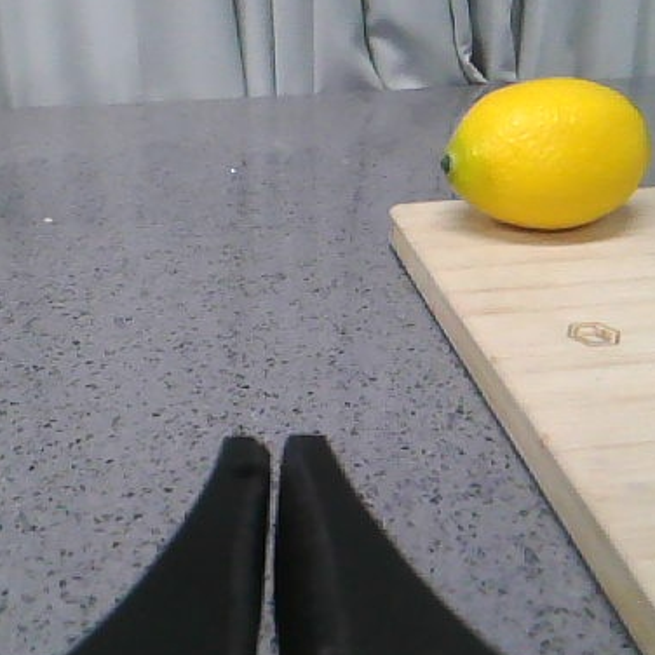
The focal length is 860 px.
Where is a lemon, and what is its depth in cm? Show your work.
Position in the image: (551, 152)
Opposite edges: (446, 153), (648, 153)
Span in pixels = 648 - 446 = 202 px
Real span ≈ 8.4 cm
Distance = focal length × real span / span in pixels = 860 × 8.4 / 202 = 35.8 cm
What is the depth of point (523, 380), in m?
0.269
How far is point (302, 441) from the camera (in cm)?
11.1
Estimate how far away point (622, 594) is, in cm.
20.1
